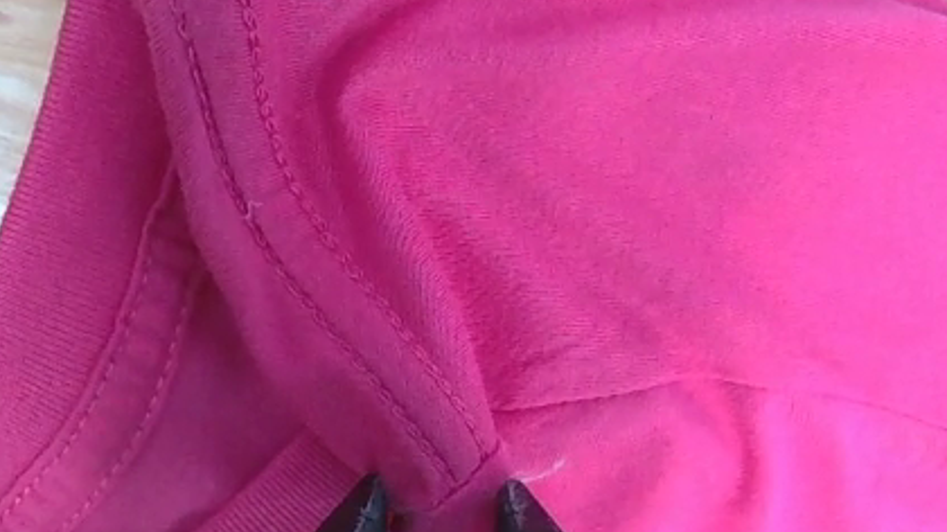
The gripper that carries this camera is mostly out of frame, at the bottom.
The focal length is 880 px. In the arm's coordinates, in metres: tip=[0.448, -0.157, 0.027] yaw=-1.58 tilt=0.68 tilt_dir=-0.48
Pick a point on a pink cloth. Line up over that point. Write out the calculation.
Pink cloth: at (582, 167)
Where the gripper would land: (439, 508)
Gap right in the image ≈ 0.026 m
Gap up in the image ≈ 0.055 m
Image right, in the arm's axes = (cos(yaw), sin(yaw)) = (cos(-1.58), sin(-1.58)) = (-0.009, -1.000)
Image up, in the arm's axes = (-sin(yaw), cos(yaw)) = (1.000, -0.009)
Move = gap right · image right + gap up · image up = 0.026 · (-0.009, -1.000) + 0.055 · (1.000, -0.009) = (0.055, -0.026) m
New position = tip + move = (0.448, -0.157) + (0.055, -0.026) = (0.503, -0.183) m
Distance to move = √(0.055² + (-0.026)²) = 0.061 m
Lined up to begin with (within 0.02 m)? 0.061 ≥ 0.02, so no
